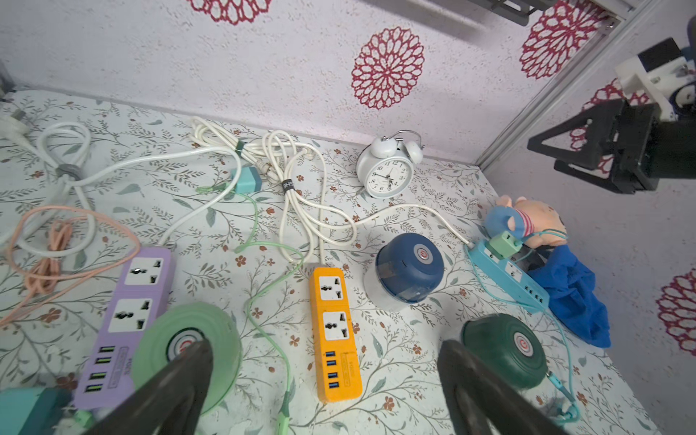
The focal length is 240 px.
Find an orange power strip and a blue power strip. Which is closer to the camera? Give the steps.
Orange power strip: pixel (332, 331), depth ≈ 32.0 cm
Blue power strip: pixel (508, 274), depth ≈ 48.3 cm
Depths: 32.0 < 48.3
Closer: orange power strip
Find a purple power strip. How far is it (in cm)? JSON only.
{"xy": [128, 324], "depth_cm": 26.1}
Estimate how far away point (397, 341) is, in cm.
37.0
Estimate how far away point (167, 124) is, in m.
0.483
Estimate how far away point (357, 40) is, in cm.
49.1
